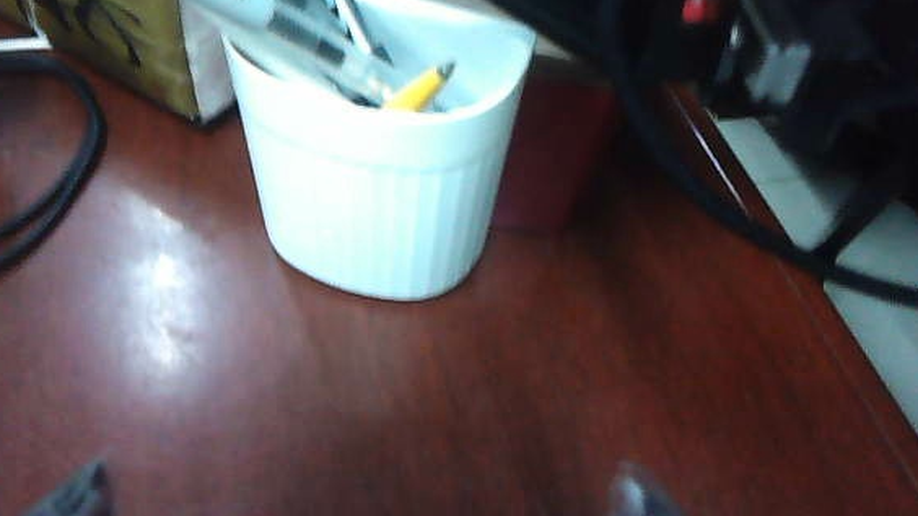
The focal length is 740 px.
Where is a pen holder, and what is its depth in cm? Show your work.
Position in the image: (378, 199)
Edges: (239, 108), (500, 173)
Size in the image = √((500 − 239)² + (173 − 108)²) = 269 px
Actual size ≈ 8.0 cm
Distance = focal length × actual size / size in the image = 740 × 8.0 / 269 = 22.0 cm
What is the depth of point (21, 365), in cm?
24.4
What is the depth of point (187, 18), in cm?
26.9
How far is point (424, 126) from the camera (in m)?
0.19
